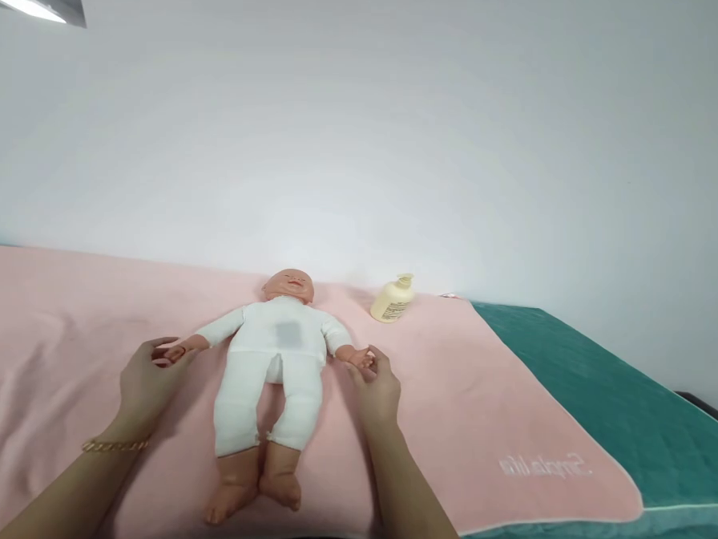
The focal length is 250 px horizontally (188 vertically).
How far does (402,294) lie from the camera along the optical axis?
577 millimetres

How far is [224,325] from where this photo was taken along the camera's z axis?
41.6 centimetres

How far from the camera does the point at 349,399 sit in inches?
15.14

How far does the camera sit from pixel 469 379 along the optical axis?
0.517 m

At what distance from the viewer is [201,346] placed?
370 millimetres

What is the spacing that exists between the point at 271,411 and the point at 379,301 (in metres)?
0.358

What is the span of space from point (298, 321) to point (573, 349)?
0.769 meters

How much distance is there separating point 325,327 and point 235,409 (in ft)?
0.757

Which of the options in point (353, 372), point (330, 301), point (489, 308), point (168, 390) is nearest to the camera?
point (168, 390)

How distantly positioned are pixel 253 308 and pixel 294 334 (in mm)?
126

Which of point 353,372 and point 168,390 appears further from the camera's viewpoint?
point 353,372

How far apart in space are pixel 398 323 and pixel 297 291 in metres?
0.282

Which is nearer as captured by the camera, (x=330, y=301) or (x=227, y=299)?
(x=227, y=299)

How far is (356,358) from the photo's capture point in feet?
1.384

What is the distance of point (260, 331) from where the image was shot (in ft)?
1.343

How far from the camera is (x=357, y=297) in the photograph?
2.389 feet

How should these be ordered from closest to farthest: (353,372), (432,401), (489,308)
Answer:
(353,372), (432,401), (489,308)

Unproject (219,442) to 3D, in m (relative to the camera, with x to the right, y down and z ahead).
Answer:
(-0.161, 0.266, 0.270)

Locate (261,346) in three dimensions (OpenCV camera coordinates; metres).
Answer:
(-0.154, 0.161, 0.382)

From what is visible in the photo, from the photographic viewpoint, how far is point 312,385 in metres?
0.356

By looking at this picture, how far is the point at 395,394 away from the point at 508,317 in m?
0.615

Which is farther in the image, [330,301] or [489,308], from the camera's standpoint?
[489,308]

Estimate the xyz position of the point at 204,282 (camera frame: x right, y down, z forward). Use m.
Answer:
(-0.395, 0.045, 0.601)
